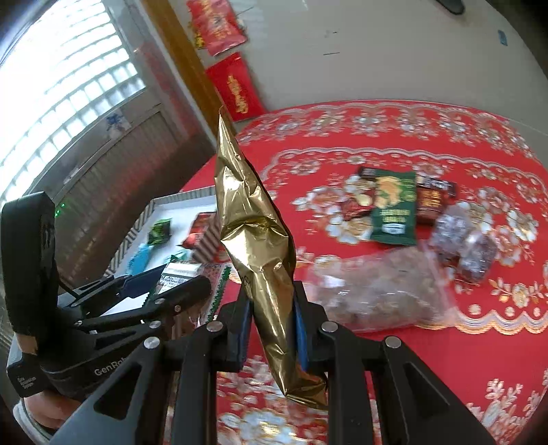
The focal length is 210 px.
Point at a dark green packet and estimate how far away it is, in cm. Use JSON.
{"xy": [393, 214], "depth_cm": 19.3}
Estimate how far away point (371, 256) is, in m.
0.195
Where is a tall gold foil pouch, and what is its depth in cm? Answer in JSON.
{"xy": [257, 241], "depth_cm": 10.7}
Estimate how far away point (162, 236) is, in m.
0.323
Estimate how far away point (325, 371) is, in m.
0.064
